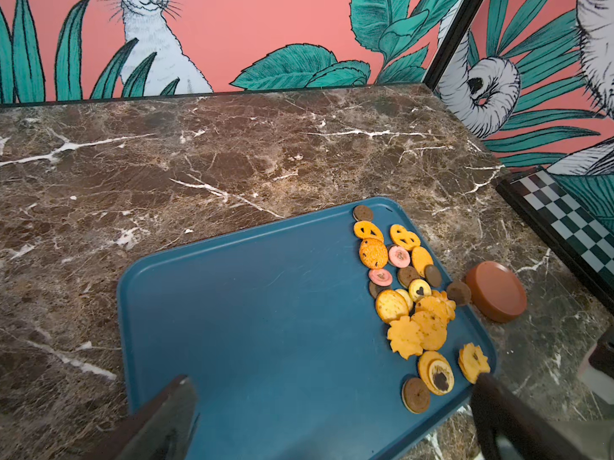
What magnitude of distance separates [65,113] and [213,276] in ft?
1.06

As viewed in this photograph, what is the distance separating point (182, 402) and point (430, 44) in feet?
2.83

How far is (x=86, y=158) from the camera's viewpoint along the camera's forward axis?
39.6cm

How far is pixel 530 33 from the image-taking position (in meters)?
0.56

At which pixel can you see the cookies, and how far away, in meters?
[411,298], 0.357 meters

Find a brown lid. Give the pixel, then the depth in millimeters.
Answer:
[496, 290], 382 millimeters

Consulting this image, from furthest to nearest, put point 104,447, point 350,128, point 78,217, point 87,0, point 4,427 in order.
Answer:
point 350,128, point 87,0, point 78,217, point 4,427, point 104,447

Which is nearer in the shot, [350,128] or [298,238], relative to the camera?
[298,238]

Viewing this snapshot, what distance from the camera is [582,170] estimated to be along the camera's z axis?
527mm

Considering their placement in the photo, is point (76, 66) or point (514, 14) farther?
point (514, 14)

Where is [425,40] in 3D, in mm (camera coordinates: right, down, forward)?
(298, -444, 684)

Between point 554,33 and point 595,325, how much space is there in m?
0.52

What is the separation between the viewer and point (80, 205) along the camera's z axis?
358 mm

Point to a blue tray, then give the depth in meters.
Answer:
(260, 309), 0.324 meters

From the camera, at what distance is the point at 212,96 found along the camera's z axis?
1.706 feet

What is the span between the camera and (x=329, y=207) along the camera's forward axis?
43.2 cm

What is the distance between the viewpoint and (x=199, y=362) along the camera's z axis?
285 millimetres

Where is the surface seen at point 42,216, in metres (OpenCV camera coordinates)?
(-0.290, -0.014, 0.342)

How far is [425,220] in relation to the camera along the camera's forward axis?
1.502 ft

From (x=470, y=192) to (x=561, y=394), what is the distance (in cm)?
32.2
